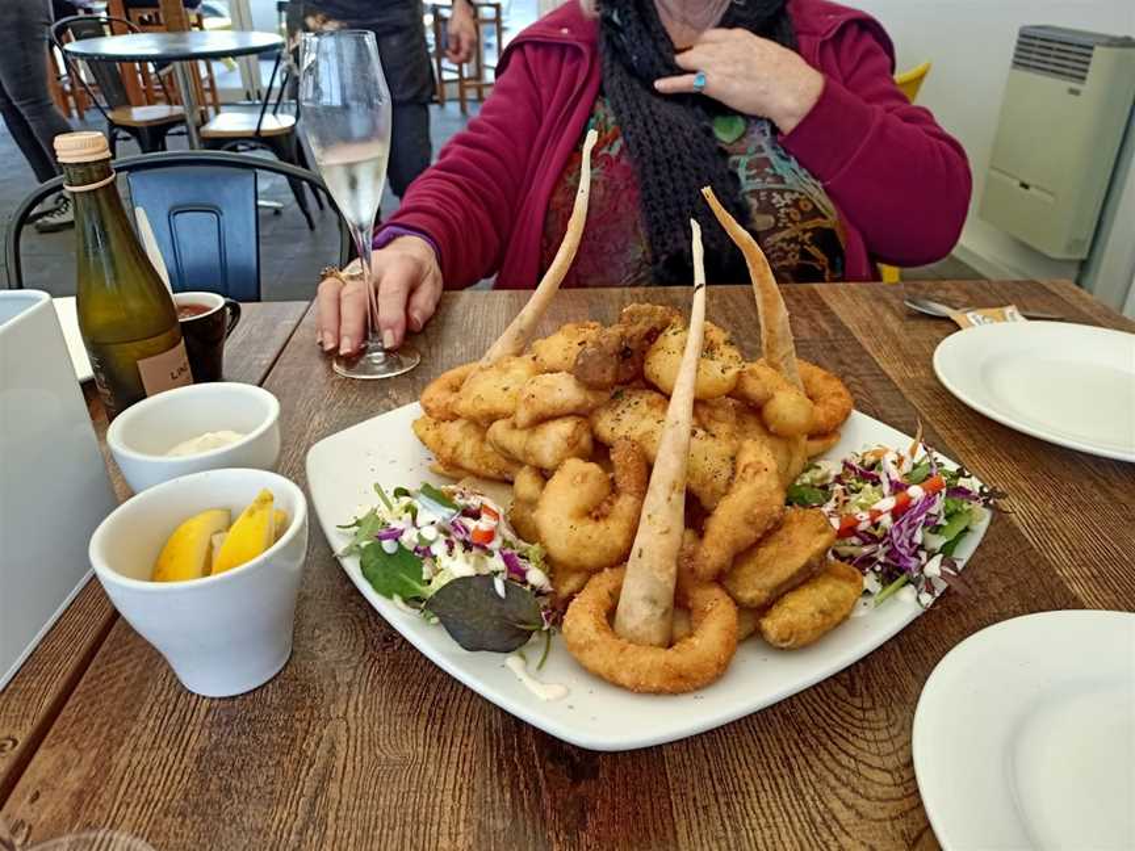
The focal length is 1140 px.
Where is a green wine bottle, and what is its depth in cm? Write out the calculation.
Location: (118, 285)
Endpoints: (76, 133), (147, 395)
Size in pixels = sqrt((147 - 76)**2 + (395 - 133)**2) = 271 px
Real size ~ 15.4 cm
Depth = focal length * real size / size in pixels = 1140 * 15.4 / 271 = 64.8 cm
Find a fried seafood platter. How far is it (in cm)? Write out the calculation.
Location: (644, 519)
Endpoints: (318, 514), (985, 524)
Size in pixels = sqrt((985 - 318)**2 + (524 - 514)**2) = 667 px
Real size ~ 30.6 cm
Depth = focal length * real size / size in pixels = 1140 * 30.6 / 667 = 52.3 cm
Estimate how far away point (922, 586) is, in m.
0.525
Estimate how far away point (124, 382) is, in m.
0.652
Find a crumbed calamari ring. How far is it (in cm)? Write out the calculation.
Location: (646, 658)
Endpoints: (564, 631), (736, 648)
Size in pixels = sqrt((736 - 564)**2 + (648 - 631)**2) = 173 px
Real size ~ 7.1 cm
Depth = focal length * real size / size in pixels = 1140 * 7.1 / 173 = 46.8 cm
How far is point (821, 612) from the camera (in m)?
0.491
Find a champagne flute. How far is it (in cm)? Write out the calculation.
Location: (352, 162)
Endpoints: (336, 30), (378, 377)
Size in pixels = sqrt((378 - 336)**2 + (377 - 30)**2) = 350 px
Real size ~ 24.2 cm
Depth = focal length * real size / size in pixels = 1140 * 24.2 / 350 = 78.8 cm
